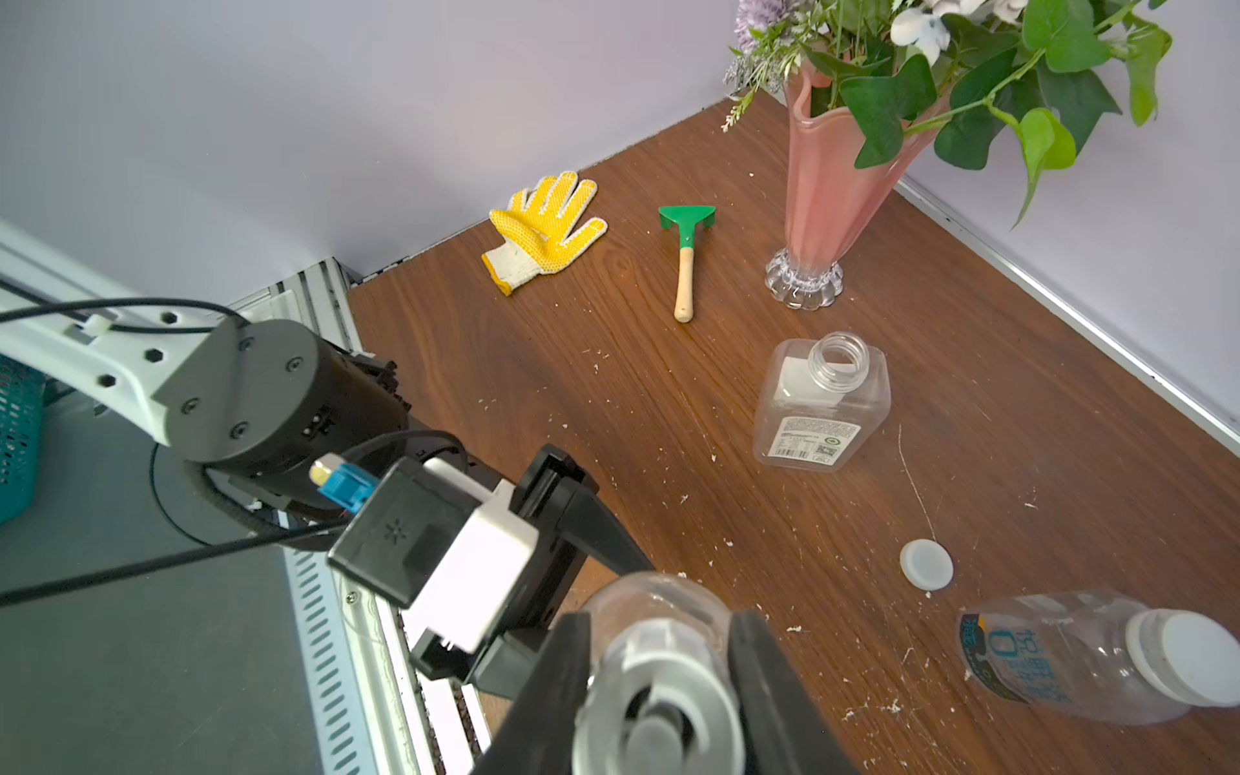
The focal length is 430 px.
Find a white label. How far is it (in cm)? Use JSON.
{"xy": [811, 440], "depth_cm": 38.4}
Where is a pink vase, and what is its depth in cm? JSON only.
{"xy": [837, 195], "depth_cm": 38.8}
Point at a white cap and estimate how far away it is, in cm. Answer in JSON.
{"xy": [927, 566], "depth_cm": 39.1}
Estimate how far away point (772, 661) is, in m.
0.076
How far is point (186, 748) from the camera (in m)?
0.370
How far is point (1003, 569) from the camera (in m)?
0.394
